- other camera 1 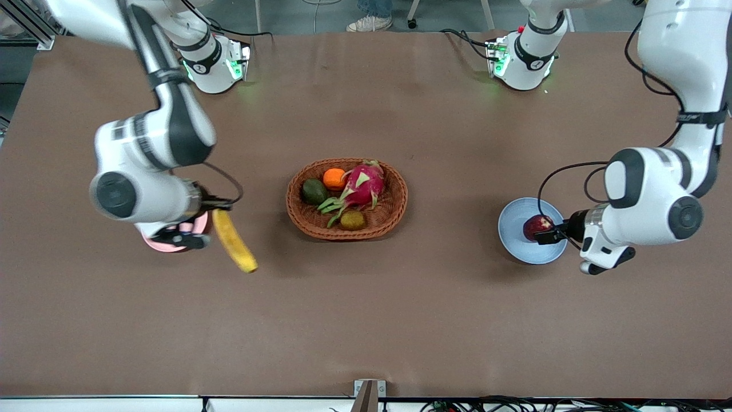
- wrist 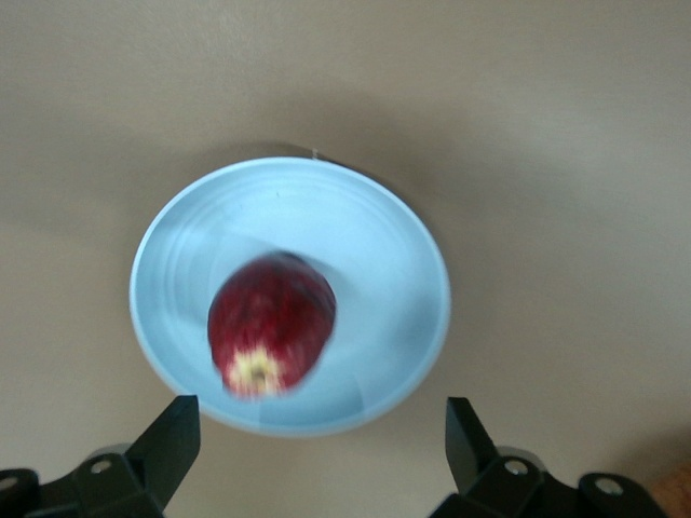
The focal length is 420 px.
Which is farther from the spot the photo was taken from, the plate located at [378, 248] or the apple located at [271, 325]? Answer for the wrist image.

the plate

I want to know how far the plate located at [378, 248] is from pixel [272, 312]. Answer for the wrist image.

~87mm

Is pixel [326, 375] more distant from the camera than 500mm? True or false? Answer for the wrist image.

false

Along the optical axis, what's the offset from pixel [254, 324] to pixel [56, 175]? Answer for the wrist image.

~34mm

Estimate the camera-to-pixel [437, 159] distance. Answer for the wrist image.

~258mm

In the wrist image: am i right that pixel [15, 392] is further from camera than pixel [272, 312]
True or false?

true

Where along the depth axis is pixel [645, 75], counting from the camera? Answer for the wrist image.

~244mm

